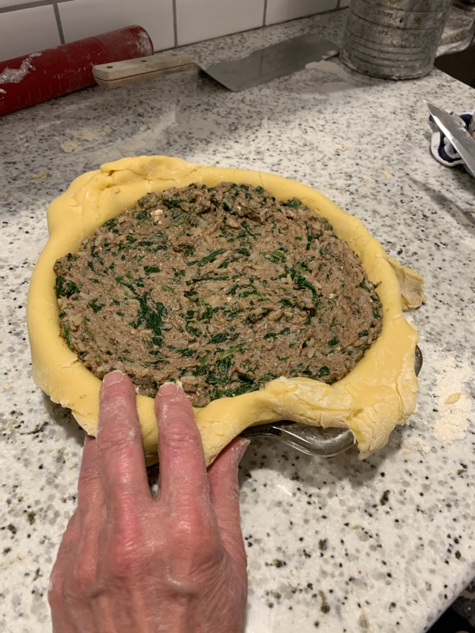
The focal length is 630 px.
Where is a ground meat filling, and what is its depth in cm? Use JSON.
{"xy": [216, 293], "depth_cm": 45.4}
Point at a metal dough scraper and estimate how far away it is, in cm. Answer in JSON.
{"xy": [271, 63], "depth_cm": 77.3}
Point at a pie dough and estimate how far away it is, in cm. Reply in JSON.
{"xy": [280, 397], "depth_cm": 39.8}
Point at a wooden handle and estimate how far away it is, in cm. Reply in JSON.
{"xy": [140, 68], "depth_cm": 65.6}
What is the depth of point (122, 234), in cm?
48.1
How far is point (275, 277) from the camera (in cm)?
46.4
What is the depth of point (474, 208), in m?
0.627
